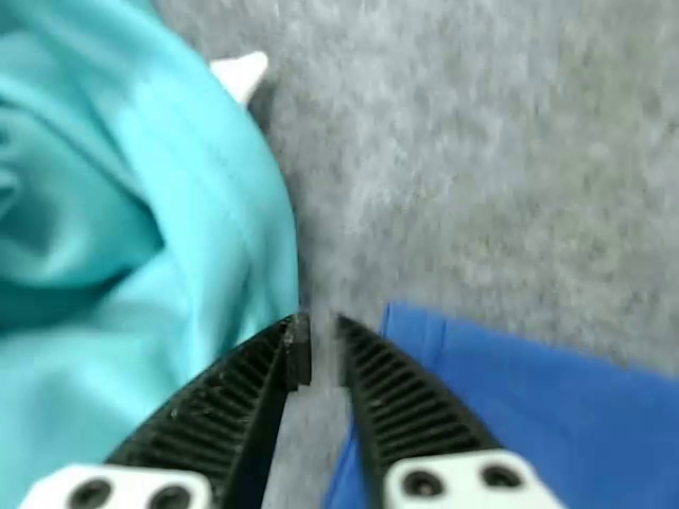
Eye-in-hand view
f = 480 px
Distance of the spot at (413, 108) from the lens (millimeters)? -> 138 mm
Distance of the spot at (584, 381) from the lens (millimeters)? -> 156 mm
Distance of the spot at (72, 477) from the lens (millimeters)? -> 71 mm
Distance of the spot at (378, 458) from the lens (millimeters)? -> 79 mm
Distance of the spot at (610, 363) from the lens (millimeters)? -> 156 mm
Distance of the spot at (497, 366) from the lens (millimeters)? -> 155 mm
